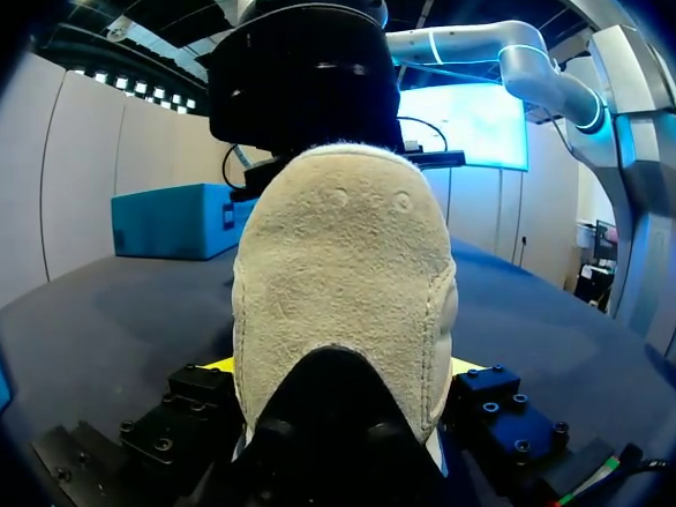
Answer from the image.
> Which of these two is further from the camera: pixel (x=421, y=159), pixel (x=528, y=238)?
pixel (x=528, y=238)
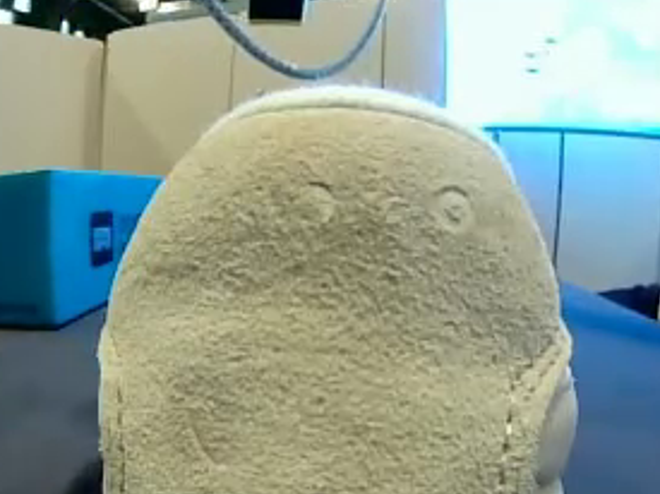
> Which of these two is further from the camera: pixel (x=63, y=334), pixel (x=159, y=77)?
pixel (x=159, y=77)
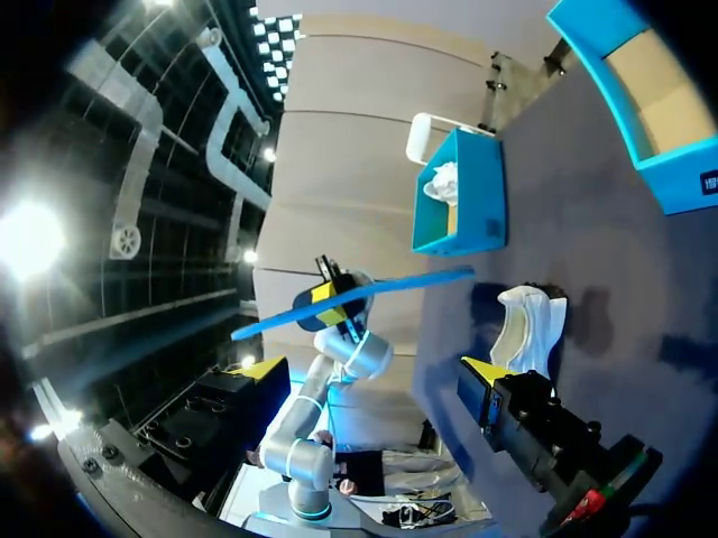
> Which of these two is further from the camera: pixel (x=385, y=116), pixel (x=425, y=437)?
pixel (x=425, y=437)
